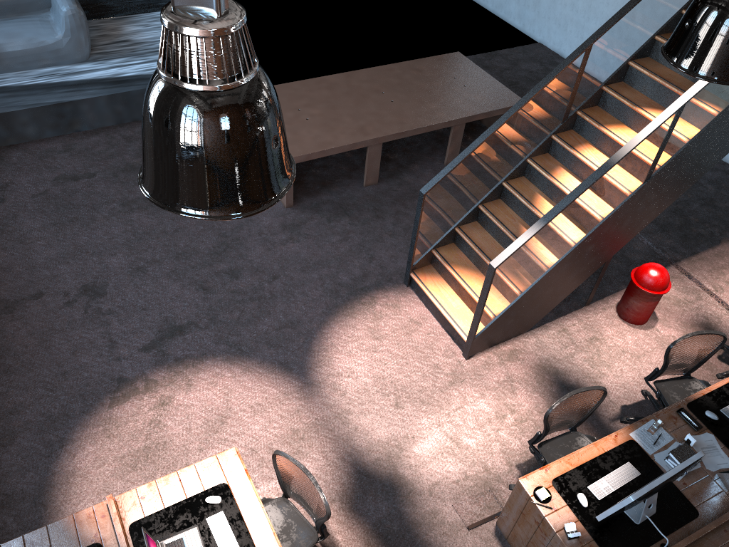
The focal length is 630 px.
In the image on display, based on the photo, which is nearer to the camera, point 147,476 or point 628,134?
point 147,476

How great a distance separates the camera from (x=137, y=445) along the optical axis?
538 cm

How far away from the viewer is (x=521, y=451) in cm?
563

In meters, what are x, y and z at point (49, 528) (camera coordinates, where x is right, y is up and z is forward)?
(-2.05, -1.66, 4.11)

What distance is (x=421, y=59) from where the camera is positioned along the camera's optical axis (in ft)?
31.0

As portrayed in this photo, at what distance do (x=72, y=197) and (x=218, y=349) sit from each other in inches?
120

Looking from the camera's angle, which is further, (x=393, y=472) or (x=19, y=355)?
(x=19, y=355)

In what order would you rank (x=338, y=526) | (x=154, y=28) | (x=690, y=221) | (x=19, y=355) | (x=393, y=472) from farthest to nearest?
(x=154, y=28) → (x=690, y=221) → (x=19, y=355) → (x=393, y=472) → (x=338, y=526)

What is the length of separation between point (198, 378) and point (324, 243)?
228 cm

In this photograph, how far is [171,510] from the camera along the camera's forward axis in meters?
4.25

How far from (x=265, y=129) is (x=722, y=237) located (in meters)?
8.08

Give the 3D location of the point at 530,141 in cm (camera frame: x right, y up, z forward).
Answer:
(169, 135, 646)

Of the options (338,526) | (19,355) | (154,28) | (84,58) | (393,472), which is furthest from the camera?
(154,28)

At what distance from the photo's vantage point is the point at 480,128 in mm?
9563

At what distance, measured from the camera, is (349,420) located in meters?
5.72

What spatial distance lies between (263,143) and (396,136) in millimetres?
6474

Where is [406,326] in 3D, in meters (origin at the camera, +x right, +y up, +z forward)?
(0.44, -0.55, 6.59)

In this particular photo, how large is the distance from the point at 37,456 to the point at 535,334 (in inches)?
189

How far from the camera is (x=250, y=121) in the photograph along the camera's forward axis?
5.25 feet

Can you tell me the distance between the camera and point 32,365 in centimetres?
587

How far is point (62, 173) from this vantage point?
797cm

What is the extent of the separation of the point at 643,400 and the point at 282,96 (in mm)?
5647

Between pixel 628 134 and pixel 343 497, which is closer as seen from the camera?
pixel 343 497
